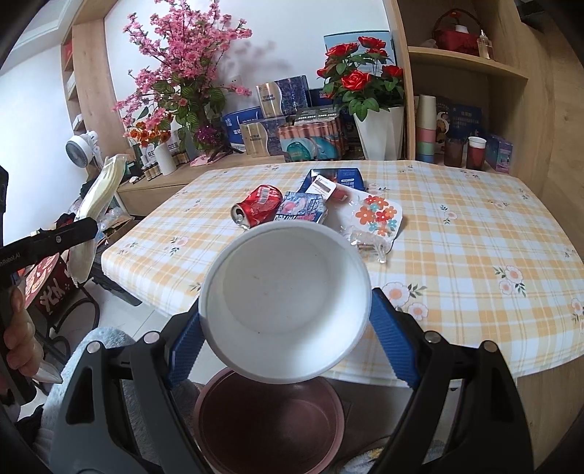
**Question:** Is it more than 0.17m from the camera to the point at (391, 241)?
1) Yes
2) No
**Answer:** 1

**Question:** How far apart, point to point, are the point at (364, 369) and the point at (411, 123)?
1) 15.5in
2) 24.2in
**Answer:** 2

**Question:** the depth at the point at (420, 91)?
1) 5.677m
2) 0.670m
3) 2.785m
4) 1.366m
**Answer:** 2

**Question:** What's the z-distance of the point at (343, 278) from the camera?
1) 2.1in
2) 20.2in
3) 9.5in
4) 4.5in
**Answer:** 4

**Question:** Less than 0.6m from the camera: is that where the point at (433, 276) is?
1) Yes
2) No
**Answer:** 1

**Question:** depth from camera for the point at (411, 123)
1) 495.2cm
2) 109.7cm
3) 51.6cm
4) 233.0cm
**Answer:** 3

